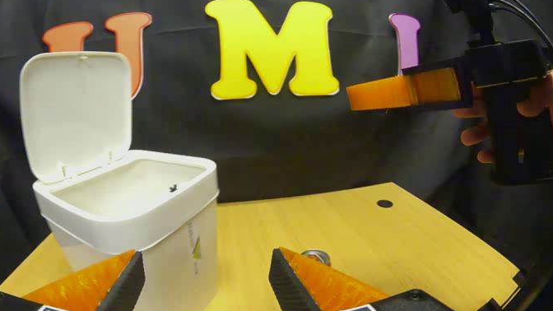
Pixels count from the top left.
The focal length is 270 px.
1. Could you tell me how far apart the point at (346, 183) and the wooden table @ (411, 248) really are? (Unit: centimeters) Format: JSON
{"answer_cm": 32.4}
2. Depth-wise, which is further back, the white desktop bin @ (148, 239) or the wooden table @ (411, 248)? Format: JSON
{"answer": "wooden table"}
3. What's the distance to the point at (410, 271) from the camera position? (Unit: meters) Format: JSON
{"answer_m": 0.444}
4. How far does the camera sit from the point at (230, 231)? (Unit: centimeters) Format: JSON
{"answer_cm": 59.7}
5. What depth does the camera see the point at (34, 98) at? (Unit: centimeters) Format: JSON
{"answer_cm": 19.7}
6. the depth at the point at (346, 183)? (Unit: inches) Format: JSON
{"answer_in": 31.3}
